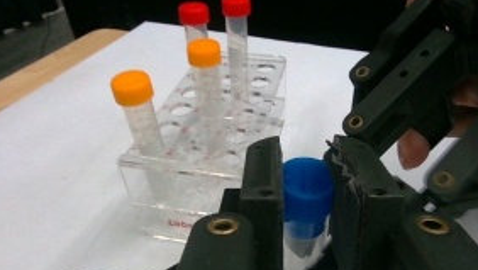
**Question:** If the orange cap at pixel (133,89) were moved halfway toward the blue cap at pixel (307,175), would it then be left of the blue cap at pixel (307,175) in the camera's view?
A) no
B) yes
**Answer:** B) yes

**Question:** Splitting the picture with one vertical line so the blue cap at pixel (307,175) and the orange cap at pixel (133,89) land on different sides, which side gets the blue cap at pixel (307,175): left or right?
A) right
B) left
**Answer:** A) right

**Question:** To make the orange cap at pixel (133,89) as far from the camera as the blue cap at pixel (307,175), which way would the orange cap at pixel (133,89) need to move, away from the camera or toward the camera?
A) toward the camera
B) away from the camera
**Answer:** A) toward the camera

